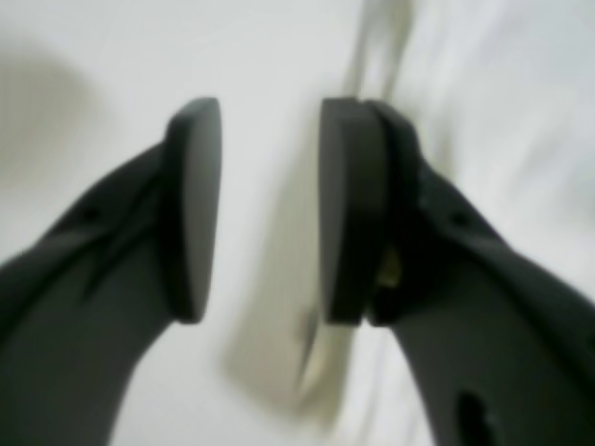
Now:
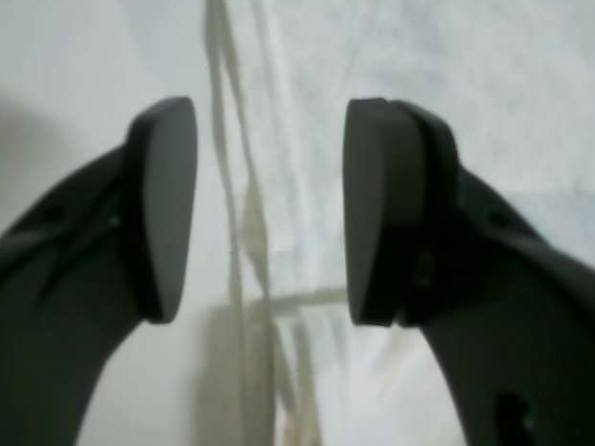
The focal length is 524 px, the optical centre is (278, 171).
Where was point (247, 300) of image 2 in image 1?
[367, 90]
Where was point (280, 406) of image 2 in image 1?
hidden
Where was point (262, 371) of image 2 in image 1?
hidden
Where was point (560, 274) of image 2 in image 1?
on the gripper
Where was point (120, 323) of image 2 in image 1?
on the gripper
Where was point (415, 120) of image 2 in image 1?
on the gripper
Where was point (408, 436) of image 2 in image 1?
hidden
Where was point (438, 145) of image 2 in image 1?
on the gripper
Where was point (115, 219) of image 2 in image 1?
on the gripper
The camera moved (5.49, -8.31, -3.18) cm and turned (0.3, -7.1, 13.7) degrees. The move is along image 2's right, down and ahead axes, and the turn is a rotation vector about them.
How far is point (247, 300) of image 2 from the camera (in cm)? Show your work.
Same point in image 1: (367, 90)
Lens distortion: small
With the camera's turn undone = (367, 90) rotated by (-0.3, 7.1, -13.7) degrees = (413, 64)
Shift in y = 64 - 300 = -236 px
Pixels from centre = 64 - 171 = -107 px
Depth = (focal length * move down - pixels from centre * move ahead) / shift = (524 * (-8.31) - (-107) * (-3.18)) / (-236) = (-4354.44 - 340.26) / (-236) = -4694.7 / (-236) = 19.9 cm
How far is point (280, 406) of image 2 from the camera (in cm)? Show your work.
Same point in image 1: hidden, so can't triangulate
Depth by eye: about 19.9 cm
